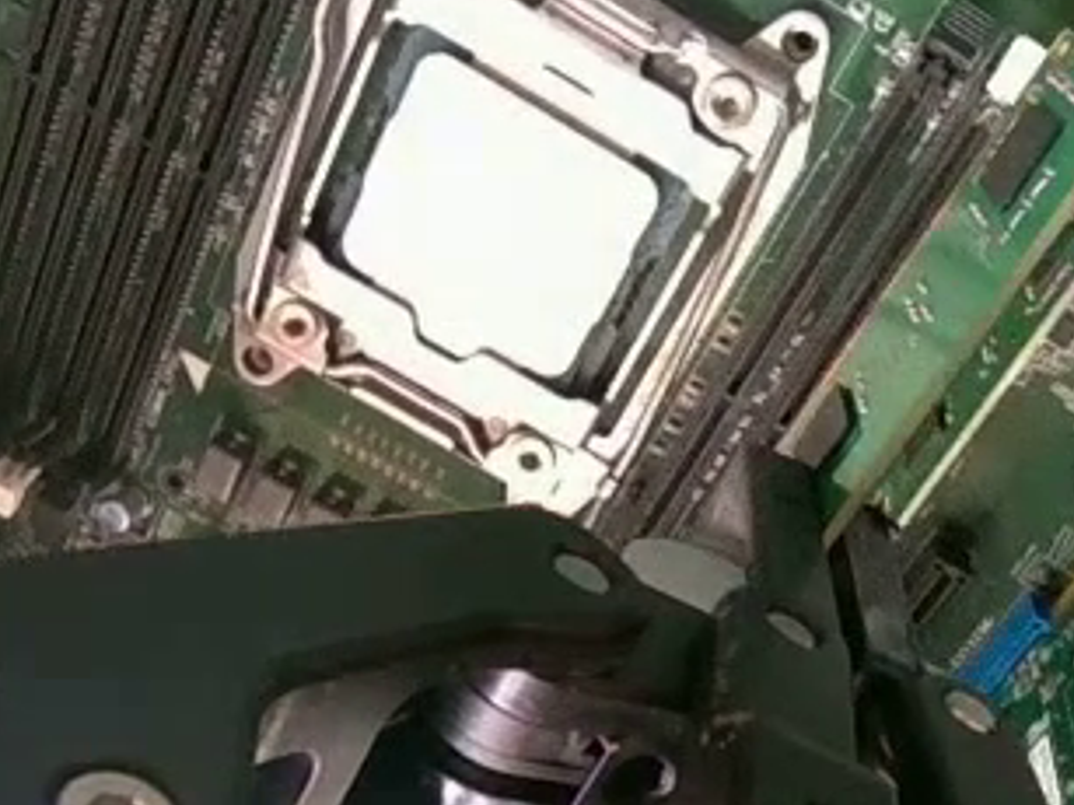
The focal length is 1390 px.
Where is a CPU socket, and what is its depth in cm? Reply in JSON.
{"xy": [533, 183], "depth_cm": 22.0}
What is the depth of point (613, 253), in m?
0.224
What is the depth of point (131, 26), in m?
0.221
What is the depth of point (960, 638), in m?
0.256
